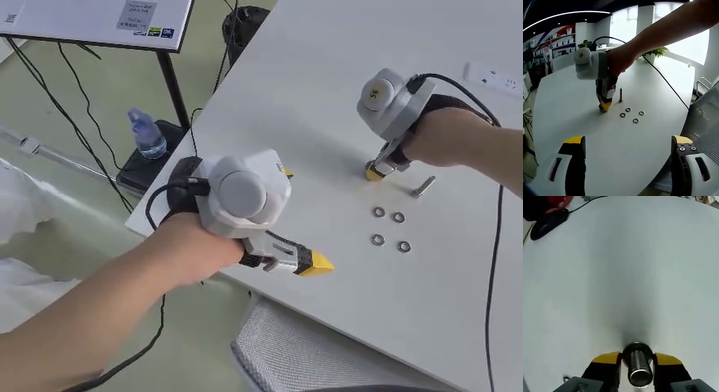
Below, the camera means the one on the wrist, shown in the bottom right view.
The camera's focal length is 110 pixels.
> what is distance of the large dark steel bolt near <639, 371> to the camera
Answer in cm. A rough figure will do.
Approximately 7 centimeters.
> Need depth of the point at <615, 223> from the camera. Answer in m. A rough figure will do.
Approximately 0.16 meters.
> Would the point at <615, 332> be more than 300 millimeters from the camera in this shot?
No.
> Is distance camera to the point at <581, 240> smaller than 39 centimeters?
Yes.
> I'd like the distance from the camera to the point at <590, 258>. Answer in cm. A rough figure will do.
Approximately 15 centimeters.
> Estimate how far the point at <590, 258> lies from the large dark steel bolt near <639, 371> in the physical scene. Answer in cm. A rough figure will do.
Approximately 15 centimeters.
